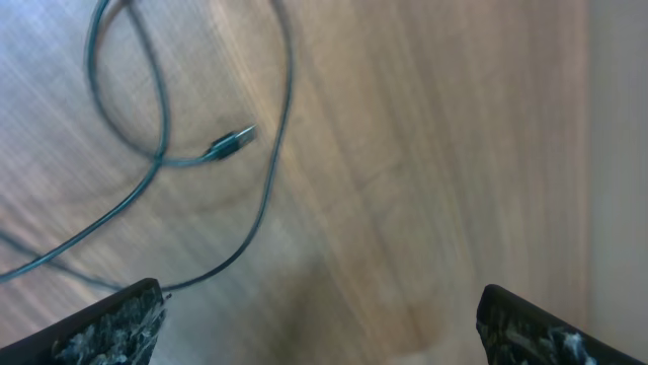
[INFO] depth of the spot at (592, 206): 47.9 centimeters
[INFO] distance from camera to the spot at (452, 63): 28.9 centimeters
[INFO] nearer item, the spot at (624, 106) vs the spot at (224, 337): The spot at (224, 337)
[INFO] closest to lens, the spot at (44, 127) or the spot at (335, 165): The spot at (44, 127)
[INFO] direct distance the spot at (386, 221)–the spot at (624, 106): 33.2 centimeters
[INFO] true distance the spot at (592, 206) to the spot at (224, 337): 53.2 centimeters
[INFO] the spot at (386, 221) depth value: 30.0 centimeters
